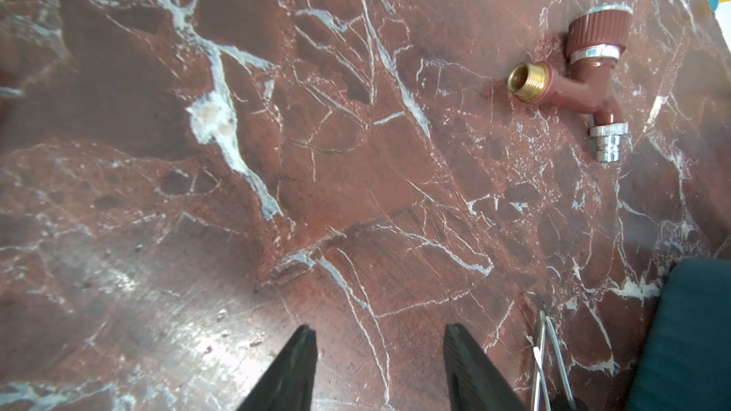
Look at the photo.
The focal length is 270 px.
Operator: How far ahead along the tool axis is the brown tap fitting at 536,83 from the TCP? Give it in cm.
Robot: 12.8 cm
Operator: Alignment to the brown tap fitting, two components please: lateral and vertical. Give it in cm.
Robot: Right: 10.6 cm, up: 6.2 cm
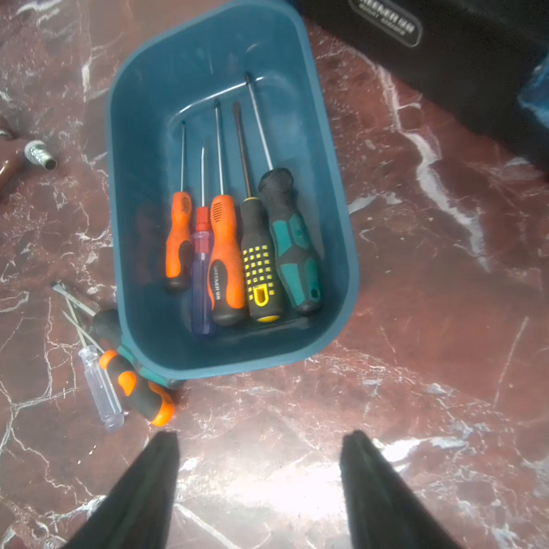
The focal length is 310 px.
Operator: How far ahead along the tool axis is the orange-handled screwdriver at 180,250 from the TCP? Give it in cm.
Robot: 17.6 cm
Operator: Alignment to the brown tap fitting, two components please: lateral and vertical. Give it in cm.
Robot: Left: 28.3 cm, up: 4.7 cm
